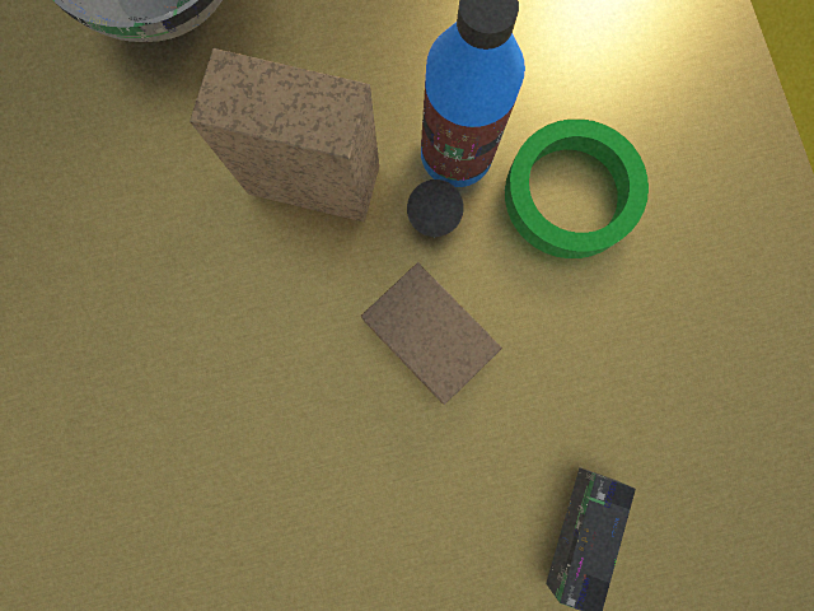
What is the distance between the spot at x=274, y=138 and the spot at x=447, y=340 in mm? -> Around 174 mm
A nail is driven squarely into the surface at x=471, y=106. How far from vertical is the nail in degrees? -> Around 67°
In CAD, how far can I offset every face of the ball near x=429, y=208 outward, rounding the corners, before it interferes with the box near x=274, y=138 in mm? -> Around 30 mm
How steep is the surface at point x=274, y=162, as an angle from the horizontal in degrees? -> Around 90°
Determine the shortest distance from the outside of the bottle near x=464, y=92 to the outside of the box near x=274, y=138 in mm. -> Around 34 mm
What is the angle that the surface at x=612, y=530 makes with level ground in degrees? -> Around 0°
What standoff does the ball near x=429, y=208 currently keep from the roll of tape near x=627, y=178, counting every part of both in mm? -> Around 37 mm
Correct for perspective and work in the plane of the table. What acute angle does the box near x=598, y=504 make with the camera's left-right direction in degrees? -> Around 71°
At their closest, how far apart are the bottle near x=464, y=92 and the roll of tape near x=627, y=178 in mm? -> Around 15 mm
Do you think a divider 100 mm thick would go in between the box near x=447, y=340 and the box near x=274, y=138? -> No
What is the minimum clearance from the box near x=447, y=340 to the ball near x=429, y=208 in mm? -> Around 25 mm
